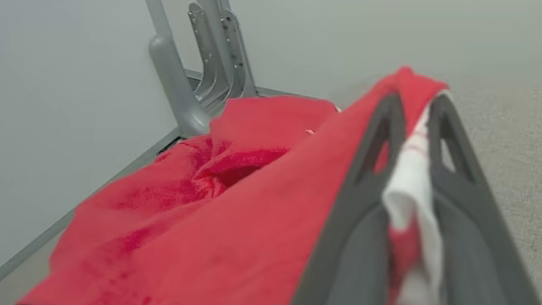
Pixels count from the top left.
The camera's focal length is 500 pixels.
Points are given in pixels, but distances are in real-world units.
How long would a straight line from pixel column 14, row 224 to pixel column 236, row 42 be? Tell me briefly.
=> Just about 43.4 centimeters.
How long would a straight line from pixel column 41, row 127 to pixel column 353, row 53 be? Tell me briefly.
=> Just about 45.1 centimeters.
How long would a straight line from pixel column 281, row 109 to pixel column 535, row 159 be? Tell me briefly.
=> Just about 17.3 centimeters.
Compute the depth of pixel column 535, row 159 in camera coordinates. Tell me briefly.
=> Roughly 28.9 centimeters from the viewpoint.
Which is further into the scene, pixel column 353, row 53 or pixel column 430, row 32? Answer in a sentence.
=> Pixel column 353, row 53 is the farther one.
